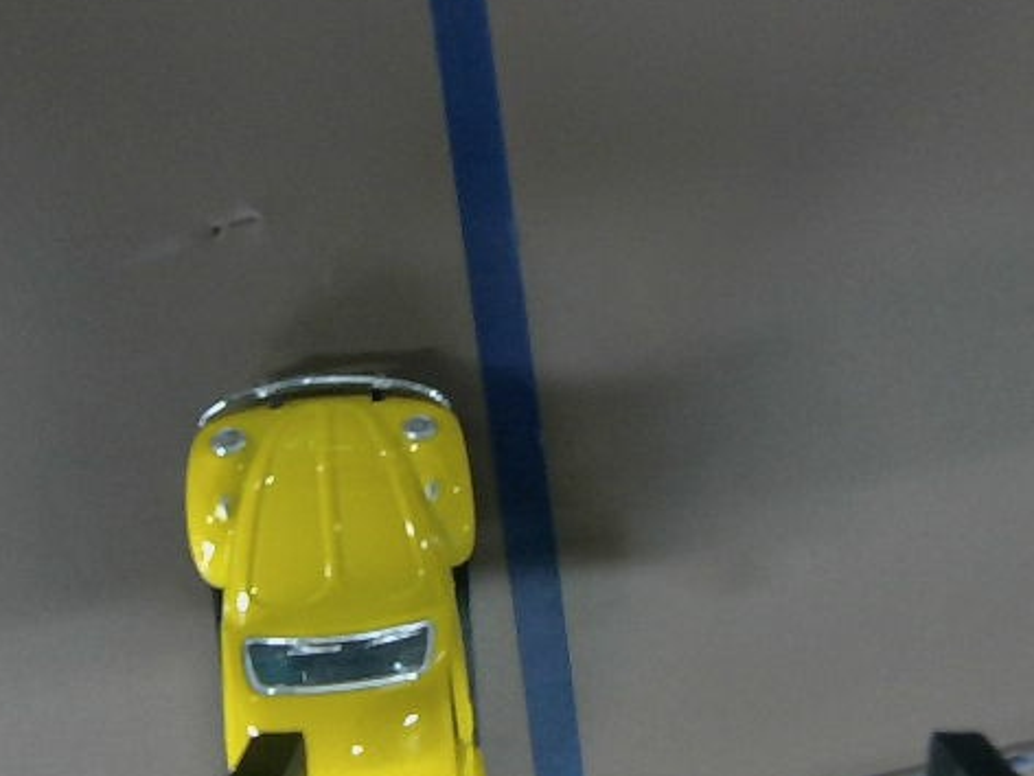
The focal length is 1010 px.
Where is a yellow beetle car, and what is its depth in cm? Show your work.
Position in the image: (329, 485)
Endpoints: (221, 651), (462, 640)
Apparent size = sqrt((462 - 221)^2 + (651 - 640)^2) = 241 px
Physical size ≈ 3.9 cm
Distance from the camera = focal length * physical size / apparent size = 1010 * 3.9 / 241 = 16.3 cm
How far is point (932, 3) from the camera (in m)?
0.19
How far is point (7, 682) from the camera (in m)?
0.19
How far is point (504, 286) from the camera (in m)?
0.19
